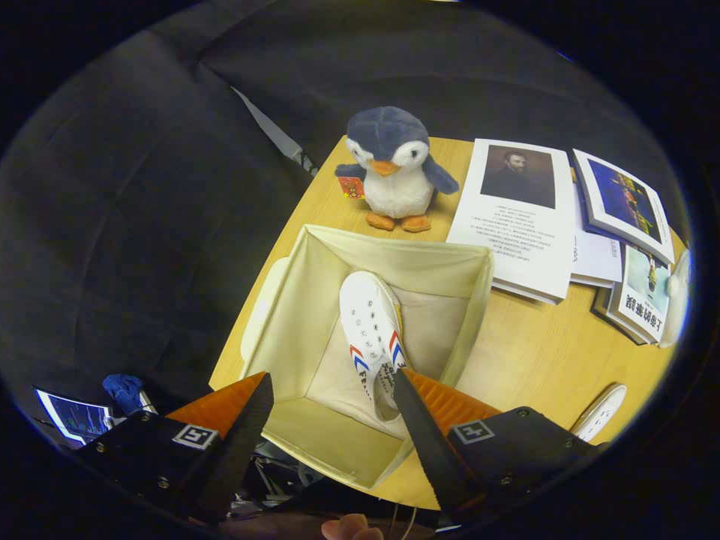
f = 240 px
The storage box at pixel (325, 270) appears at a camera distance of 12.8 in.
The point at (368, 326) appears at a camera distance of 11.2 in.
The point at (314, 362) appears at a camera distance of 13.6 in.
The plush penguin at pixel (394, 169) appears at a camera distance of 10.8 in.
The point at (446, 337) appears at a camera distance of 12.1 in.
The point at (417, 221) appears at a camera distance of 15.5 in.
